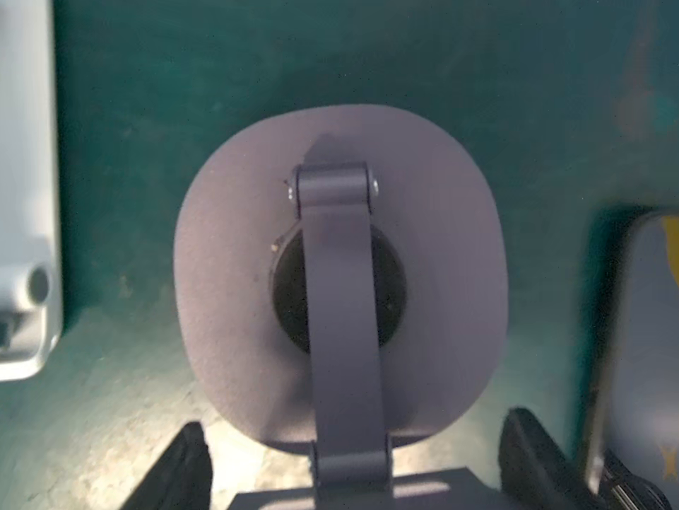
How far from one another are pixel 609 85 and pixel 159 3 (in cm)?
13.9

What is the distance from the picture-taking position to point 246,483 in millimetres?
151

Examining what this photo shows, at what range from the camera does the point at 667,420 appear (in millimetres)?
152

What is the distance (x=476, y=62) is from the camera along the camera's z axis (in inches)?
5.47

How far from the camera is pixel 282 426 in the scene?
125 millimetres

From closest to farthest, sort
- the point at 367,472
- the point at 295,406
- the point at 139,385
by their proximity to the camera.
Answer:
the point at 367,472, the point at 295,406, the point at 139,385

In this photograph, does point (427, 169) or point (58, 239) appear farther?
point (58, 239)

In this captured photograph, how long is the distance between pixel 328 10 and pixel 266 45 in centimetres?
2.1

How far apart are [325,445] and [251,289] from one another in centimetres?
4.0

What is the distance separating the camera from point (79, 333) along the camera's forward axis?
14.6 centimetres

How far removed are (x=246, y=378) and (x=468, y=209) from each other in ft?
0.226

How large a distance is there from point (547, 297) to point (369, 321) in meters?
0.071

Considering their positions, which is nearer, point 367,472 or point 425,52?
point 367,472

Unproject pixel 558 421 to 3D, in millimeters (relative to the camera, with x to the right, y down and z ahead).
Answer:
(67, 46, 153)

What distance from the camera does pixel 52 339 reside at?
13.5cm

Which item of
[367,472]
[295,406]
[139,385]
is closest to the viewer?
[367,472]

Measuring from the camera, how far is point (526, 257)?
5.77 inches

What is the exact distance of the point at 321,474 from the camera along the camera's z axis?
0.099m

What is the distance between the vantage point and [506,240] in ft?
0.478

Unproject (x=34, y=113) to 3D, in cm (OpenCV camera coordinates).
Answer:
(-8.7, -3.8, 13.1)

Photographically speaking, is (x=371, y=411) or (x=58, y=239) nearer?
(x=371, y=411)

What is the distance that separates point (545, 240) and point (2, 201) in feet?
0.526

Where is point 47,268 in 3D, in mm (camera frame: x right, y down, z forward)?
(-81, 3, 133)
